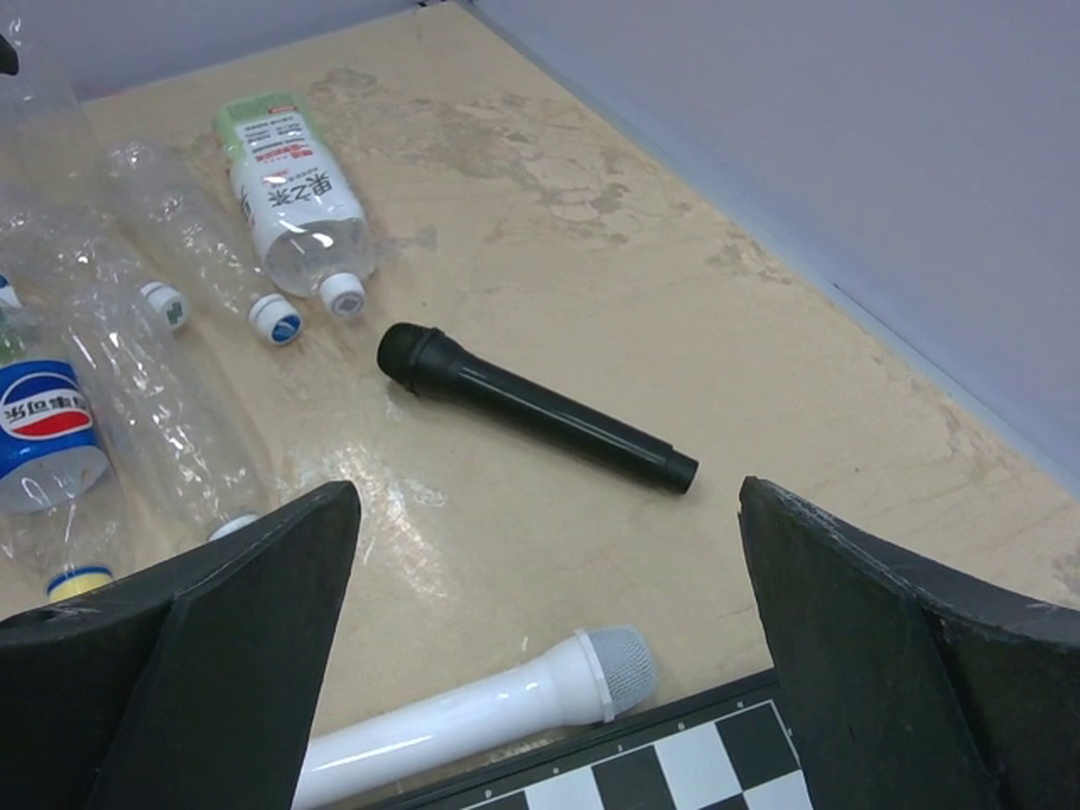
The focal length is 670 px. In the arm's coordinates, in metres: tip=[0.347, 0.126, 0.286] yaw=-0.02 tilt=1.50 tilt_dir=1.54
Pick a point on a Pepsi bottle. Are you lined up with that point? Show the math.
Pepsi bottle: at (61, 498)
Going straight down, the gripper lands at: (521, 717)
Error right in the picture ≈ -0.269 m
Error up in the picture ≈ 0.110 m
Picture right, in the arm's axes = (cos(yaw), sin(yaw)) = (cos(-0.02), sin(-0.02)) = (1.000, -0.020)
Picture up, in the arm's axes = (-sin(yaw), cos(yaw)) = (0.020, 1.000)
Move = error right × picture right + error up × picture up = -0.269 × (1.000, -0.020) + 0.110 × (0.020, 1.000) = (-0.267, 0.115) m
New position = tip + move = (0.347, 0.126) + (-0.267, 0.115) = (0.080, 0.241) m
Distance to move = √((-0.267)² + 0.115²) = 0.291 m
Lined up (within 0.02 m)? 0.291 ≥ 0.02, so no
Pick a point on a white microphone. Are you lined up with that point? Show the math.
White microphone: at (594, 675)
Going straight down, the gripper lands at: (521, 717)
Error right in the picture ≈ 0.037 m
Error up in the picture ≈ 0.018 m
Picture right, in the arm's axes = (cos(yaw), sin(yaw)) = (cos(-0.02), sin(-0.02)) = (1.000, -0.020)
Picture up, in the arm's axes = (-sin(yaw), cos(yaw)) = (0.020, 1.000)
Move = error right × picture right + error up × picture up = 0.037 × (1.000, -0.020) + 0.018 × (0.020, 1.000) = (0.037, 0.017) m
New position = tip + move = (0.347, 0.126) + (0.037, 0.017) = (0.384, 0.143) m
Distance to move = √(0.037² + 0.017²) = 0.041 m
Lined up (within 0.02 m)? 0.041 ≥ 0.02, so no
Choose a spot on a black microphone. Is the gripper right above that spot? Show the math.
Black microphone: at (422, 358)
Going straight down, the gripper lands at: (521, 717)
Error right in the picture ≈ -0.073 m
Error up in the picture ≈ 0.222 m
Picture right, in the arm's axes = (cos(yaw), sin(yaw)) = (cos(-0.02), sin(-0.02)) = (1.000, -0.020)
Picture up, in the arm's axes = (-sin(yaw), cos(yaw)) = (0.020, 1.000)
Move = error right × picture right + error up × picture up = -0.073 × (1.000, -0.020) + 0.222 × (0.020, 1.000) = (-0.069, 0.223) m
New position = tip + move = (0.347, 0.126) + (-0.069, 0.223) = (0.278, 0.349) m
Distance to move = √((-0.069)² + 0.223²) = 0.233 m
Lined up (within 0.02 m)? 0.233 ≥ 0.02, so no
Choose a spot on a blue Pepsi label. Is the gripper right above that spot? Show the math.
Blue Pepsi label: at (46, 421)
Going straight down, the gripper lands at: (521, 717)
Error right in the picture ≈ -0.294 m
Error up in the picture ≈ 0.157 m
Picture right, in the arm's axes = (cos(yaw), sin(yaw)) = (cos(-0.02), sin(-0.02)) = (1.000, -0.020)
Picture up, in the arm's axes = (-sin(yaw), cos(yaw)) = (0.020, 1.000)
Move = error right × picture right + error up × picture up = -0.294 × (1.000, -0.020) + 0.157 × (0.020, 1.000) = (-0.291, 0.163) m
New position = tip + move = (0.347, 0.126) + (-0.291, 0.163) = (0.056, 0.289) m
Distance to move = √((-0.291)² + 0.163²) = 0.334 m
Lined up (within 0.02 m)? 0.334 ≥ 0.02, so no
